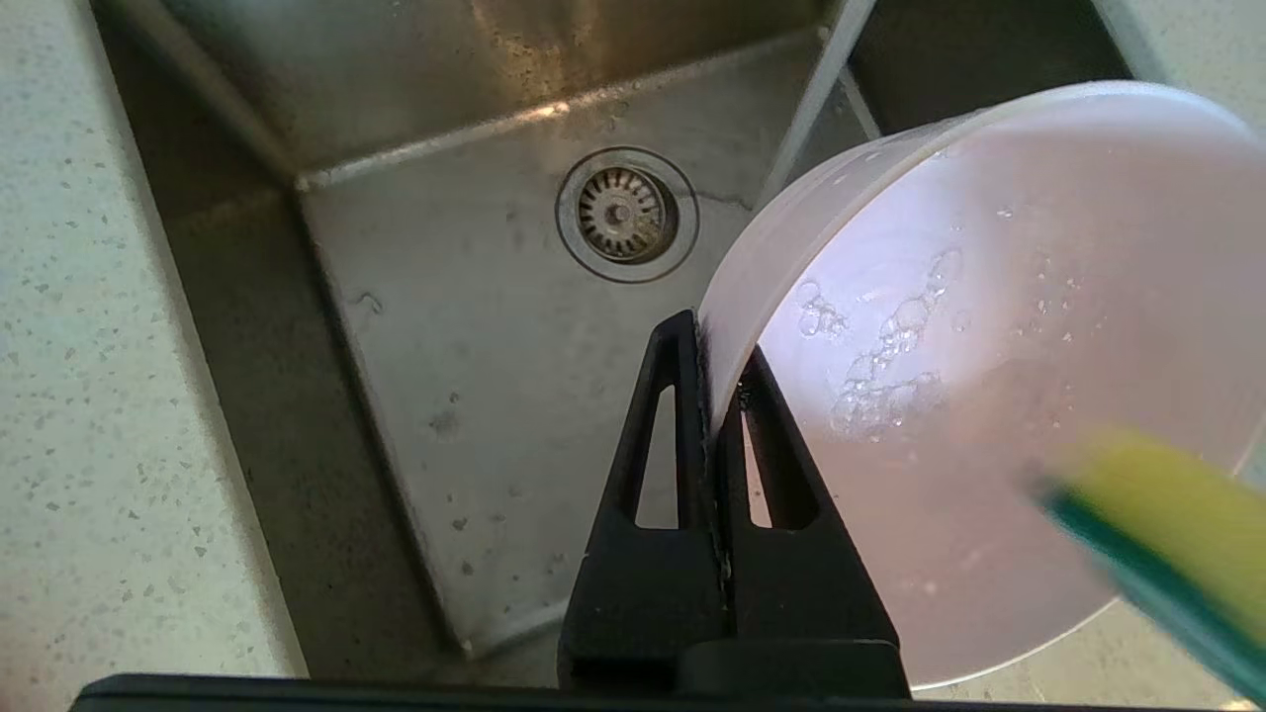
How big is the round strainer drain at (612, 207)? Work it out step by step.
Physical size ≈ 11.6 cm
Edges: (564, 183), (690, 246)
Size in the image = √((690 − 564)² + (246 − 183)²) = 141 px
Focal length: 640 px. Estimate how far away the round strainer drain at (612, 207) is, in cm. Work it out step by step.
Depth = focal length × physical size ÷ size in the image = 640 × 11.6 ÷ 141 = 52.7 cm
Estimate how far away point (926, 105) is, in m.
0.435
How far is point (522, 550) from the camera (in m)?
0.430
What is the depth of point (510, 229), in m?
0.507
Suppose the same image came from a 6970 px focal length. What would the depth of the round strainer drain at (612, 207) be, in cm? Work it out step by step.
Depth = focal length × physical size ÷ size in the image = 6970 × 11.6 ÷ 141 = 573.4 cm
